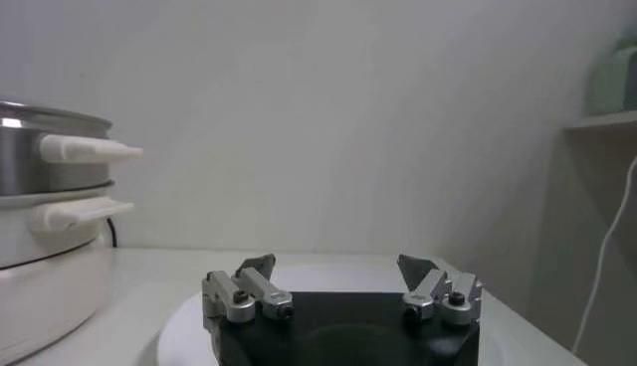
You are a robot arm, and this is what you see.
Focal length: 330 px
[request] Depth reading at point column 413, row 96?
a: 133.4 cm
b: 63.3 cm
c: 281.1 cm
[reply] b
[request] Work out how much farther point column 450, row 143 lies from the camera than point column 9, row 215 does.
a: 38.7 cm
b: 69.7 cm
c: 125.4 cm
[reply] a
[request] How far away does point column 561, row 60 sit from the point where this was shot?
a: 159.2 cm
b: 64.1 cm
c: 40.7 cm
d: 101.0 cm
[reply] b
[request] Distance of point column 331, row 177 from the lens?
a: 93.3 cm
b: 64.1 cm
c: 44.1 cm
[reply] b
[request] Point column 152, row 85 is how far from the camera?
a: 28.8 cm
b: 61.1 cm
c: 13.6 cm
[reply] b
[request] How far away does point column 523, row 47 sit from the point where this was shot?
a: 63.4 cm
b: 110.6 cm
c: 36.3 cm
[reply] a
